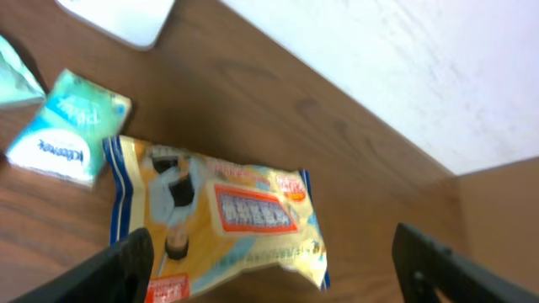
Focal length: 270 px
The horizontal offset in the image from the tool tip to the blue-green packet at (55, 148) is 14.7 cm to the left.
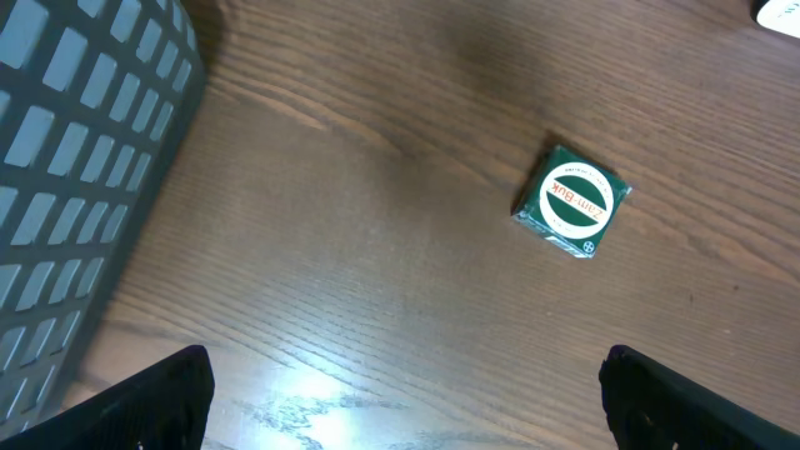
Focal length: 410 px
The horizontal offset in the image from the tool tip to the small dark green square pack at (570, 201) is 12.4 cm to the right.
